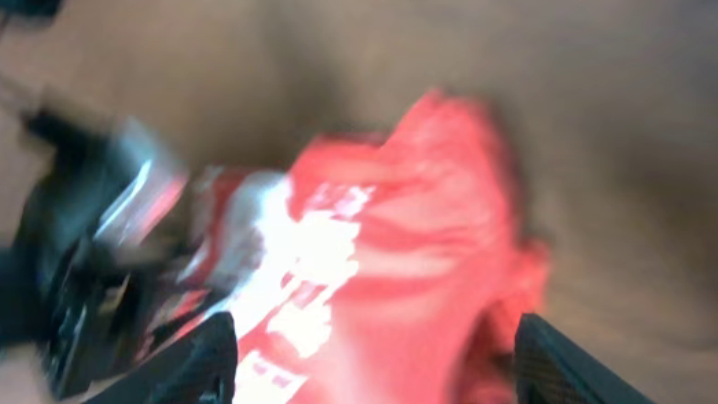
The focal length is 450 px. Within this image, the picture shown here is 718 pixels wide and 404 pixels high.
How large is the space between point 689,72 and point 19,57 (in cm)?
59.4

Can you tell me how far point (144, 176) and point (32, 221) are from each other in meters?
0.078

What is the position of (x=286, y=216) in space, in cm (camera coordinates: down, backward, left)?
(0.9, -28.6, 4.6)

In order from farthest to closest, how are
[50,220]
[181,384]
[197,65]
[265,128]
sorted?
[197,65] → [265,128] → [50,220] → [181,384]

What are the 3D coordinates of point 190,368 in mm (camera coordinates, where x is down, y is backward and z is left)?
(27, -74, 27)

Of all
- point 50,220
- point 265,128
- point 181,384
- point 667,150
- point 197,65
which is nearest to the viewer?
point 181,384

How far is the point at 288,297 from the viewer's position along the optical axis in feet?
0.907

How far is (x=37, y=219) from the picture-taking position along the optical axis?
0.228 meters

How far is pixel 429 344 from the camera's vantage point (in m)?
0.264

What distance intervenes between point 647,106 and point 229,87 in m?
0.325

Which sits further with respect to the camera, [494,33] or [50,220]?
[494,33]

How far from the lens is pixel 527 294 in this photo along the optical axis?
0.939ft

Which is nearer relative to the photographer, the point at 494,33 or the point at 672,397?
the point at 672,397

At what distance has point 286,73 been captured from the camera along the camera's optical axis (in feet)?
1.225

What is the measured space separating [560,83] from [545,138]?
0.145ft

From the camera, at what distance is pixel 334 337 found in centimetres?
26.8

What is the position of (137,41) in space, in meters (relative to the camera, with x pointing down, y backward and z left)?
(-0.151, -0.420, 0.208)

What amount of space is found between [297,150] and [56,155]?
16.5 cm

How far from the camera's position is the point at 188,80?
39.6cm

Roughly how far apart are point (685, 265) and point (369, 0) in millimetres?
304

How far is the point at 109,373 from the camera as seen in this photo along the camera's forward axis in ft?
0.754

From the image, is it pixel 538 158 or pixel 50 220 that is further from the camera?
pixel 538 158

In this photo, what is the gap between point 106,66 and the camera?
42.1 centimetres
